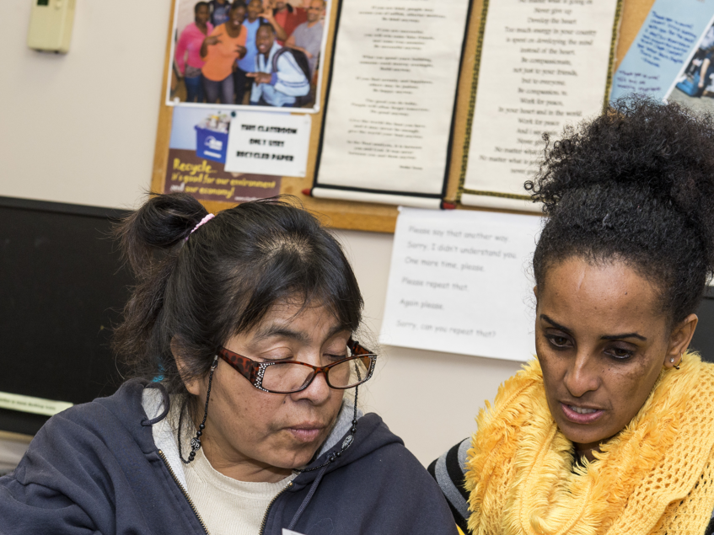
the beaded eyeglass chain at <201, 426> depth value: 1.284 metres
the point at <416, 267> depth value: 1.695 metres
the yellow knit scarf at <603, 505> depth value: 1.203 metres
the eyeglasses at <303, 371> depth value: 1.208 metres
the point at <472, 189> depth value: 1.670 metres
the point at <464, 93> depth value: 1.687 metres
